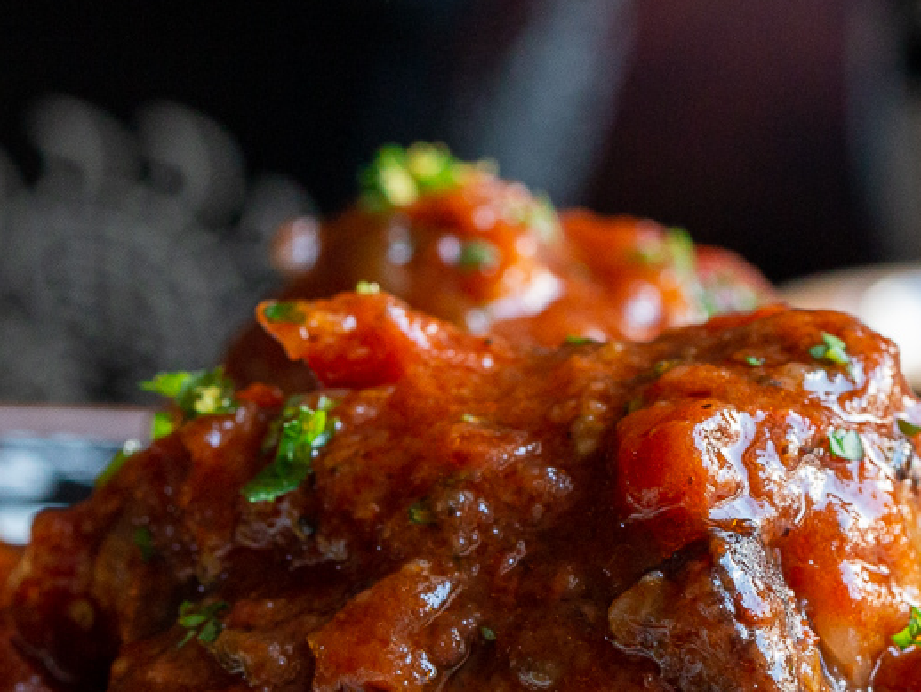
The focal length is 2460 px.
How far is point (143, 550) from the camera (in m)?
0.228
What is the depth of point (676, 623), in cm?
20.3
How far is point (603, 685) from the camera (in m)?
0.206
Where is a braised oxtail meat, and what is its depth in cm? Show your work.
Location: (495, 260)
Endpoints: (276, 255), (761, 276)
Span in the image = √((761 − 276)² + (276 − 255)²) = 485 px
Actual span ≈ 6.1 cm
Depth = focal length × actual span / span in the image = 2460 × 6.1 / 485 = 30.9 cm
